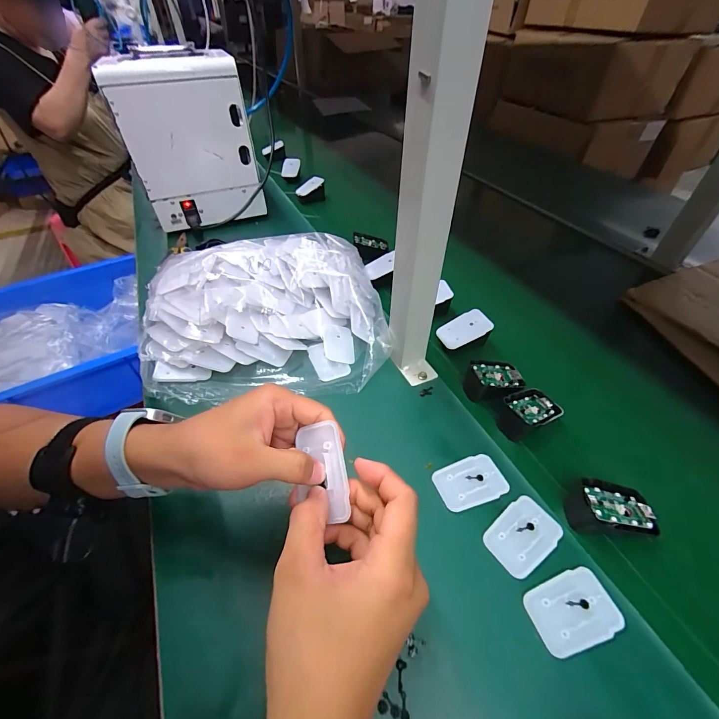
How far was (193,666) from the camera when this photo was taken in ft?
0.866

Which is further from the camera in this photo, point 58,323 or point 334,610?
point 58,323

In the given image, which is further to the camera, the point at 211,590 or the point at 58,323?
the point at 58,323

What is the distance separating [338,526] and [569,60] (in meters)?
1.657

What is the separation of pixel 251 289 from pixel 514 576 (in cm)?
43.1

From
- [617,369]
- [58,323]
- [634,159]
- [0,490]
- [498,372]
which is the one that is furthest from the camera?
[634,159]

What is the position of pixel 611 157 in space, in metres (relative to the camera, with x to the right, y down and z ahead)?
(0.934, -0.749, 1.288)

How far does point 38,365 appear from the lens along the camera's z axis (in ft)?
2.320

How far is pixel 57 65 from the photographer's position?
1.030 meters

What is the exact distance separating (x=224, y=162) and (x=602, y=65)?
1281mm

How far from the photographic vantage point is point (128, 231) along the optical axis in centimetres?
130.6

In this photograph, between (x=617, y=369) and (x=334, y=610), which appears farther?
(x=617, y=369)

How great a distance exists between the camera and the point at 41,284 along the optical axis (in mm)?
853

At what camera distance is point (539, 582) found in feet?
0.964

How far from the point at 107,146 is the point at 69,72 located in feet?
0.662

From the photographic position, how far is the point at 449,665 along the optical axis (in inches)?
10.41

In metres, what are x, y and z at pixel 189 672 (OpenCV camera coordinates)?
(-0.124, 0.229, 0.261)

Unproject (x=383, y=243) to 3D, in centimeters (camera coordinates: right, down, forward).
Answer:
(4.5, -22.0, 65.5)

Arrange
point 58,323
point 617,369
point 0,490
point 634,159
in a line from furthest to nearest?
1. point 634,159
2. point 58,323
3. point 617,369
4. point 0,490

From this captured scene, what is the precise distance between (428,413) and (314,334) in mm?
187

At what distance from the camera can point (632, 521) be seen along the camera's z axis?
311 mm

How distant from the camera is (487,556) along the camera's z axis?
308mm

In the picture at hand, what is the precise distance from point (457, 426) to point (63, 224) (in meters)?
1.683
